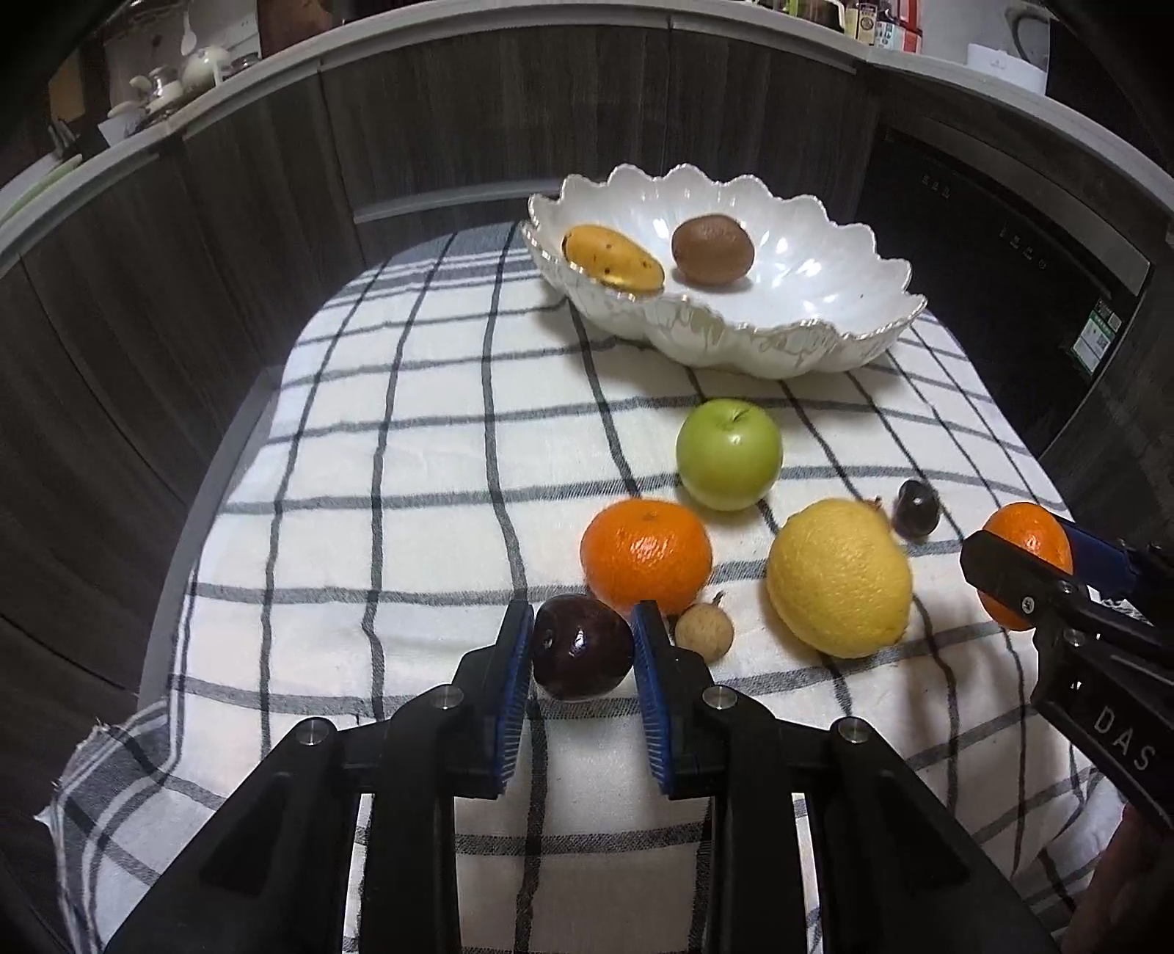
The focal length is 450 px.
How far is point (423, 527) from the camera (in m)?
0.198
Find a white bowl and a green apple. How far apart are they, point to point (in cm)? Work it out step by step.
White bowl: at (821, 303), depth ~ 30.4 cm
Green apple: at (727, 445), depth ~ 17.5 cm
Difference across the image ~ 19.3 cm
Depth difference = 30.4 - 17.5 = 12.9 cm
Total distance = sqrt(difference across the image**2 + depth difference**2) = sqrt(19.3**2 + 12.9**2) = 23.2 cm
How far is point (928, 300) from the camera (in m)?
0.520
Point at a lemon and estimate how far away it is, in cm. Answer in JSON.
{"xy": [837, 571], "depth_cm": 13.1}
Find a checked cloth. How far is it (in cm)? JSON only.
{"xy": [454, 425], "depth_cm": 23.5}
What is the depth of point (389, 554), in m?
0.190
